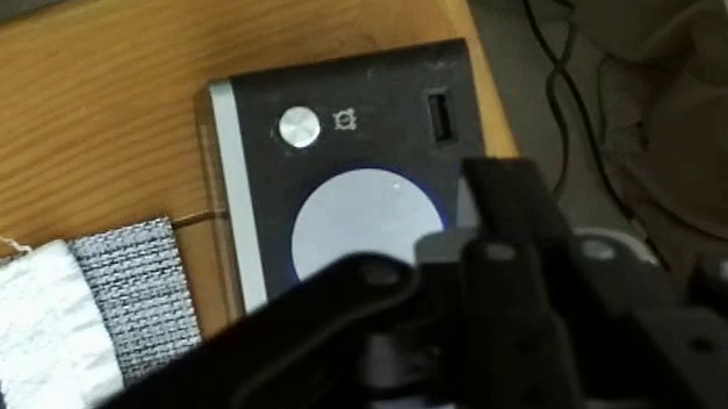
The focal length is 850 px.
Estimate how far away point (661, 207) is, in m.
0.831
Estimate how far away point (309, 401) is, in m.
0.104
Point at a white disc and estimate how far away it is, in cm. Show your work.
Location: (368, 213)
Endpoints: (294, 229), (435, 209)
Span in pixels = √((435 − 294)² + (229 − 209)²) = 142 px
Physical span ≈ 3.7 cm
Distance from the camera = focal length × physical span / span in pixels = 850 × 3.7 / 142 = 22.1 cm
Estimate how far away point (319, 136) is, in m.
0.221
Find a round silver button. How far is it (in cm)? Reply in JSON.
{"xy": [301, 120], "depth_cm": 22.0}
